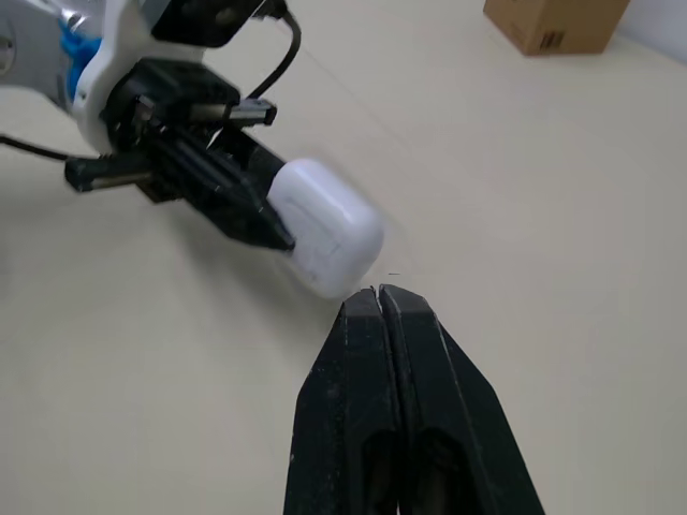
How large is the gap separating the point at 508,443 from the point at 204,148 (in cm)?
16.5

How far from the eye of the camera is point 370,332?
0.07 m

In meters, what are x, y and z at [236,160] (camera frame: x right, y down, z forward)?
(-0.054, -0.049, 0.207)

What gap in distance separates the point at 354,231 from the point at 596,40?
0.51 m

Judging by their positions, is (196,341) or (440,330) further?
(196,341)

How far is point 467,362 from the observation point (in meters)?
0.07

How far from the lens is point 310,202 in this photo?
0.16 m

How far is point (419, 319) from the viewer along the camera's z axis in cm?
7.5

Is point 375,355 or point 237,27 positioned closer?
point 375,355

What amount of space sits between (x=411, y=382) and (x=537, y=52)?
0.56 metres

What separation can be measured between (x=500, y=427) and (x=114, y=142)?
0.20 metres

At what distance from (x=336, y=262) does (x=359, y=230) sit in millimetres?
15

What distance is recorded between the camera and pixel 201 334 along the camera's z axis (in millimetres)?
224

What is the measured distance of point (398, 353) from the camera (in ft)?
0.23

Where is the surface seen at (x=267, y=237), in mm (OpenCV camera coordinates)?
(-30, -9, 165)

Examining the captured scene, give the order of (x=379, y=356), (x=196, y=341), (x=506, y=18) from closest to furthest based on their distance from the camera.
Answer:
(x=379, y=356) < (x=196, y=341) < (x=506, y=18)

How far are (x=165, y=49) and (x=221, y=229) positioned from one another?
0.09 meters

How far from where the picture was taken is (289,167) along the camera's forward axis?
16.7 centimetres

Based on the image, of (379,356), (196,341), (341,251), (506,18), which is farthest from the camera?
(506,18)

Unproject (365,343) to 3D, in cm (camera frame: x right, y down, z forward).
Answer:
(0.3, 1.4, 7.1)

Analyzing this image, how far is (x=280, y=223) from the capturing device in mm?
165

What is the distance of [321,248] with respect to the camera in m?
0.16

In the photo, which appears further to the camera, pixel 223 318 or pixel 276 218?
pixel 223 318
